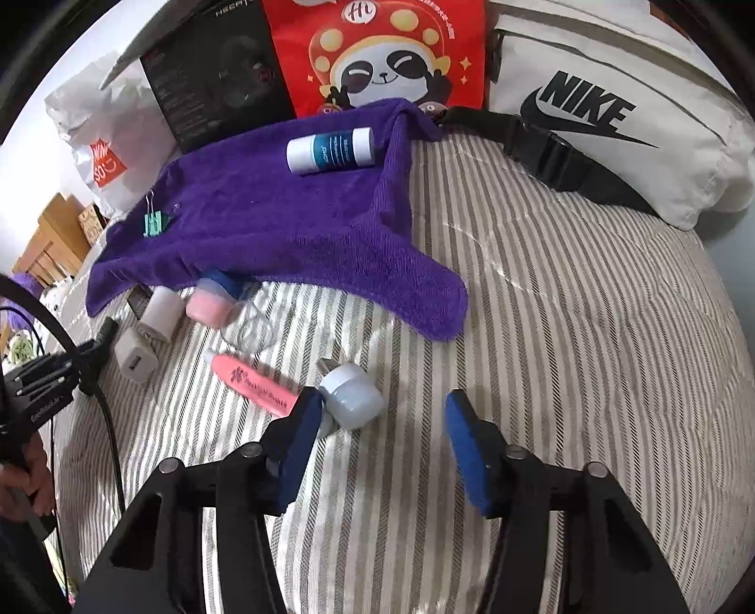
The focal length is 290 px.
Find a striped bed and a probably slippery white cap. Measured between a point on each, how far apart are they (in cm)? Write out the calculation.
Striped bed: pixel (589, 330), depth ≈ 13.9 cm
Probably slippery white cap: pixel (354, 394), depth ≈ 12.1 cm
Difference in the image plane ≈ 13.5 cm
Depth difference = 13.9 - 12.1 = 1.8 cm
Distance = sqrt(difference in the image plane^2 + depth difference^2) = sqrt(13.5^2 + 1.8^2) = 13.6 cm
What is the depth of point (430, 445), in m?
0.124
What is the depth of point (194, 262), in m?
0.168
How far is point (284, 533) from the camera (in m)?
0.108
